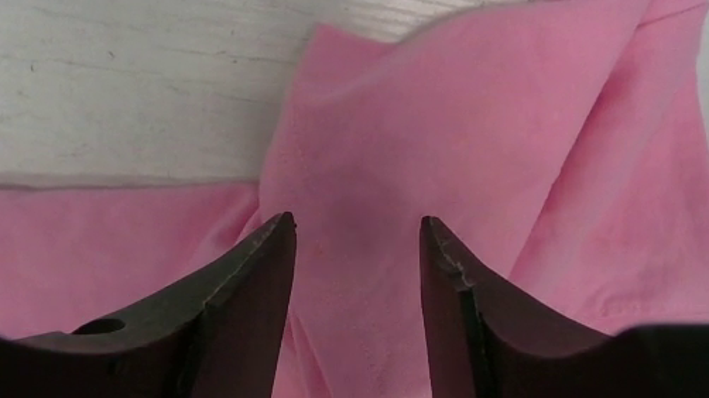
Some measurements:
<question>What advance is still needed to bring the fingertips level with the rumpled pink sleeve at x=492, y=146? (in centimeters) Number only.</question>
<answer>3.6</answer>
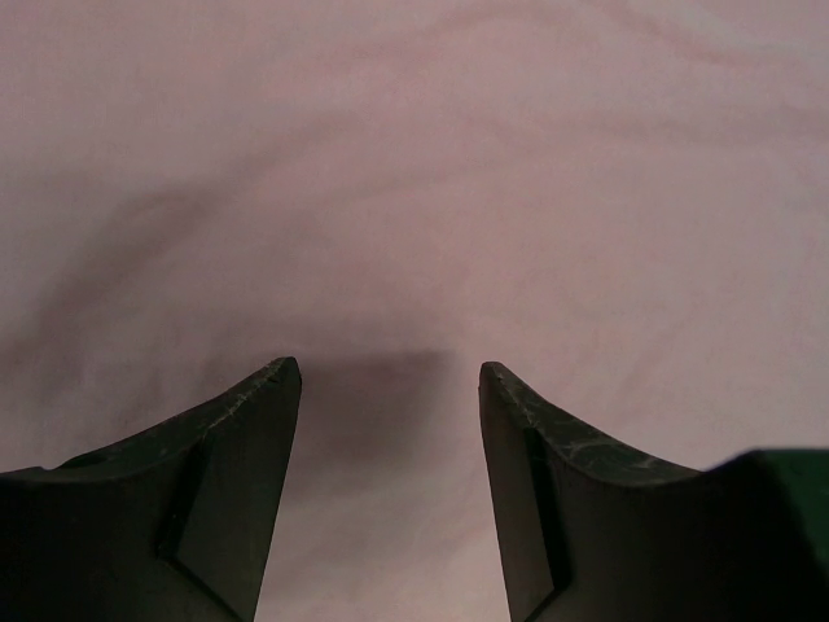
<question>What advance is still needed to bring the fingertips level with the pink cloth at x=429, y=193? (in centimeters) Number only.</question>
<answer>5.3</answer>
